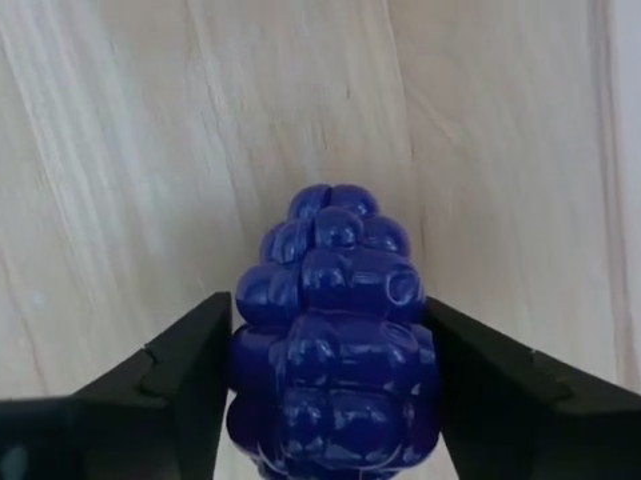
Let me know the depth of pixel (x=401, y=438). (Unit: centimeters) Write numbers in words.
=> eight centimetres
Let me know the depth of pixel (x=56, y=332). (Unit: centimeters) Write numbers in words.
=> eleven centimetres
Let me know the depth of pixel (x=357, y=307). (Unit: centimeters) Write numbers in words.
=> eight centimetres
